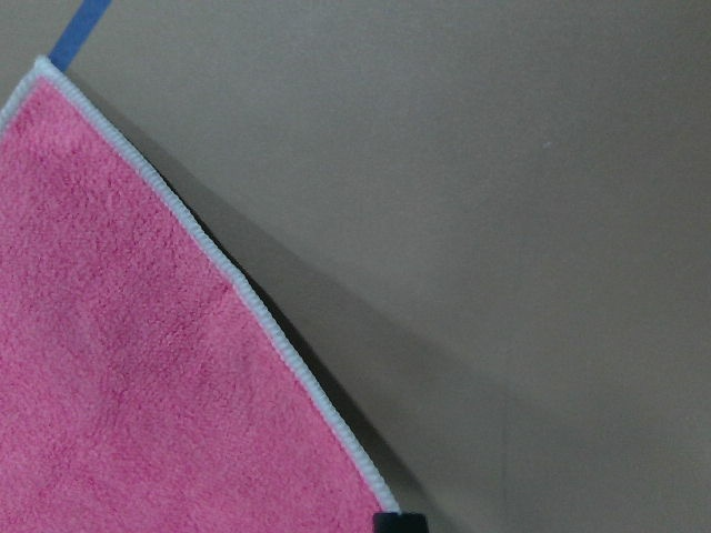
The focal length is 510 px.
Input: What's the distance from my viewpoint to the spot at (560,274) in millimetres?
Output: The spot at (560,274) lies at roughly 176 mm from the camera.
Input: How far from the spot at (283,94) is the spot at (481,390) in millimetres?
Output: The distance of the spot at (481,390) from the spot at (283,94) is about 131 mm.
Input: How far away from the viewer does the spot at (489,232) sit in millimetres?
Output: Seen from the camera, the spot at (489,232) lies at a depth of 180 mm.
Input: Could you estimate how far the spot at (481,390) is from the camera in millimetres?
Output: The z-distance from the camera to the spot at (481,390) is 188 mm.
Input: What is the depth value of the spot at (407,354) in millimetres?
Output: Looking through the camera, the spot at (407,354) is about 192 mm away.
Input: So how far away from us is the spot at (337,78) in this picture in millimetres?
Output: The distance between the lens and the spot at (337,78) is 186 mm.
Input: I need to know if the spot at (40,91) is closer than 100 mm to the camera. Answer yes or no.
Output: no
